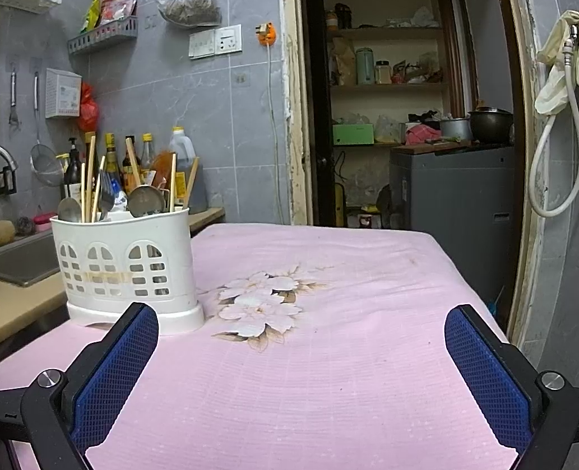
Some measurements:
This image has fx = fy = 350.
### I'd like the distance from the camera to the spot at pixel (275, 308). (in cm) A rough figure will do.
Approximately 39 centimetres.

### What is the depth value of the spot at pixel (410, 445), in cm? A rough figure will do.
Roughly 18 centimetres from the viewpoint.

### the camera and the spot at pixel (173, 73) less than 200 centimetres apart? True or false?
true

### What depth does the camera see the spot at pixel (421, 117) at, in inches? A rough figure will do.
76 inches or so.

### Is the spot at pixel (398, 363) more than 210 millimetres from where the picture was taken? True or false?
true

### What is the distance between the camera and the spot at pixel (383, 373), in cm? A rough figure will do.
That's 26 centimetres.

